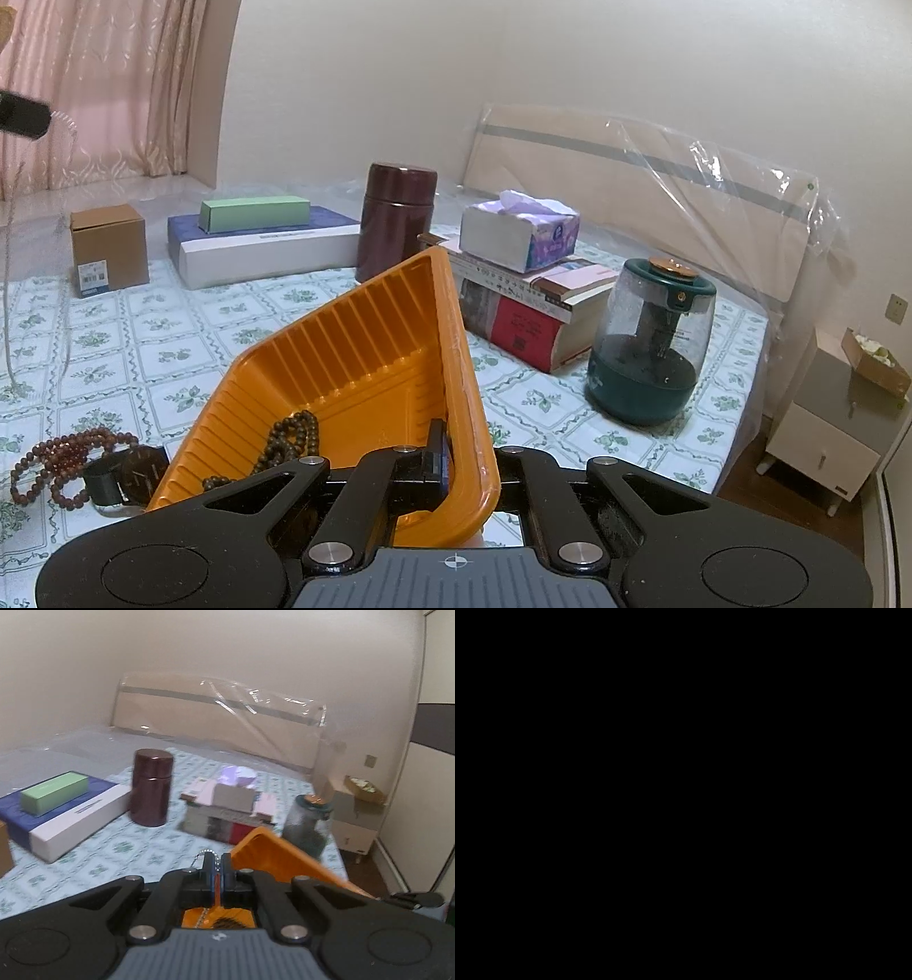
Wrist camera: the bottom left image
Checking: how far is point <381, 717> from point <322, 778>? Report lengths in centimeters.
Roughly 66.1 cm.
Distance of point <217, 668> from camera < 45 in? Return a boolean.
false
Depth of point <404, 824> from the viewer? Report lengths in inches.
The camera is 56.8 in from point <404, 824>.
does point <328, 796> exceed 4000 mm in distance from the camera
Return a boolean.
false
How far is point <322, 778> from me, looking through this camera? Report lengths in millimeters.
The camera is 1792 mm from point <322, 778>.
